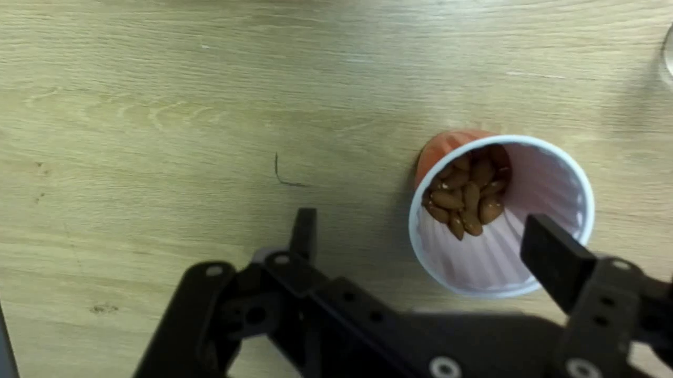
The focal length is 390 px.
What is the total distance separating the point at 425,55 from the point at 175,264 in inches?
11.46

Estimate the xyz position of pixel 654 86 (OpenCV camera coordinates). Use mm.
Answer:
(233, -76, 285)

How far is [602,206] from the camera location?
0.32m

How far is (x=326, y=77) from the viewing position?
0.30m

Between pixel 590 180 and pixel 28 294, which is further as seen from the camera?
pixel 28 294

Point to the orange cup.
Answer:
(547, 173)

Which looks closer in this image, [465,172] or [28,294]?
[465,172]

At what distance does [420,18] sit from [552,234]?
7.98 inches

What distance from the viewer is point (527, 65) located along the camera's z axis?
0.29 m

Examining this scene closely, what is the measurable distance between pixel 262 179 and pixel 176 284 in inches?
5.62

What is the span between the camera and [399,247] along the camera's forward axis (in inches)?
13.48

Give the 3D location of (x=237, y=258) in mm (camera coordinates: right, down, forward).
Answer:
(-95, 65, 360)

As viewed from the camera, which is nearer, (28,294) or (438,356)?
(438,356)

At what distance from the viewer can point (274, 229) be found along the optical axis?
1.139 ft

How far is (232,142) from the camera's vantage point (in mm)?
324

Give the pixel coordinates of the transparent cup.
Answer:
(669,58)

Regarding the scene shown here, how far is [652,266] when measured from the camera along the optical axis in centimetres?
33.0

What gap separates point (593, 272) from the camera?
0.369 feet

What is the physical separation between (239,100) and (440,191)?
0.574 ft
